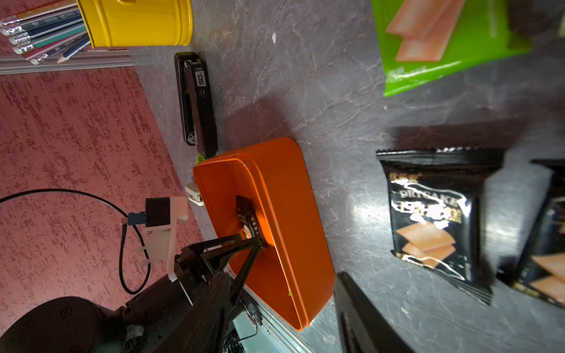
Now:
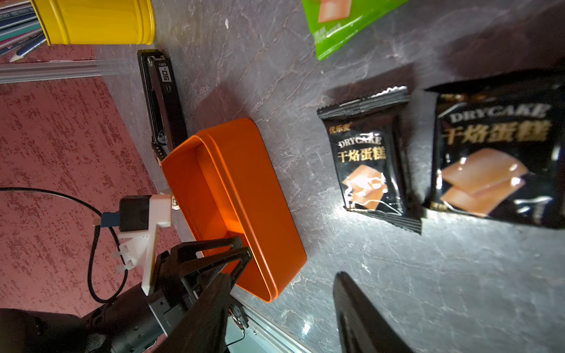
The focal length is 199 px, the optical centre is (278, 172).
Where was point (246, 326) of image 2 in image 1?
[260, 324]
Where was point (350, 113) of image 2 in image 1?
[419, 162]
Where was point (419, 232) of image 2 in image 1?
[488, 303]
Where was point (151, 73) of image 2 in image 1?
[186, 76]
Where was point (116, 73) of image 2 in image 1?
[148, 66]
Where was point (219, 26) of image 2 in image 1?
[265, 39]
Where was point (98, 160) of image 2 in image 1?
[128, 148]
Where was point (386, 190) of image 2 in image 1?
[453, 253]
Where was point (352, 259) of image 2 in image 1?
[391, 301]
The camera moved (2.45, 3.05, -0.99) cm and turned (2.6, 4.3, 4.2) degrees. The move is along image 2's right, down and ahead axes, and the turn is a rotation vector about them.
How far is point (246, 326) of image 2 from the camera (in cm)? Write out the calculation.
Match in image 1: (260, 324)
Lens distortion: small, but non-square pixels can throw off triangulation
Estimated depth ≈ 51.9 cm
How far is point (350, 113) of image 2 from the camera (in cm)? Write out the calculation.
Match in image 1: (419, 162)
Lens distortion: small
With the camera's turn undone = (419, 162) rotated by (-2.6, -4.3, -4.2) degrees = (397, 162)
Parallax in y = 162 − 113 = 49 px
Pixels from centre = 162 − 172 = -10 px
Depth = (focal length × move down − pixels from centre × move ahead) ÷ parallax = (199 × 3.05 − (-10) × (-0.99)) ÷ 49 = (606.95 − 9.9) ÷ 49 = 597.05 ÷ 49 = 12.2 cm
